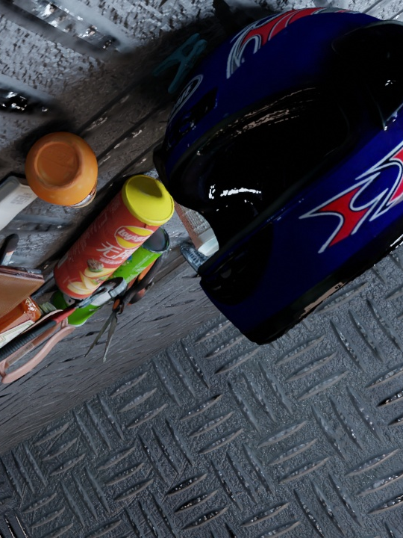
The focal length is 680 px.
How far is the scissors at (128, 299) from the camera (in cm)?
108.4
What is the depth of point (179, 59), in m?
0.609
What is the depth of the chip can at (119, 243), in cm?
91.4
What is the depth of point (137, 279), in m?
1.170
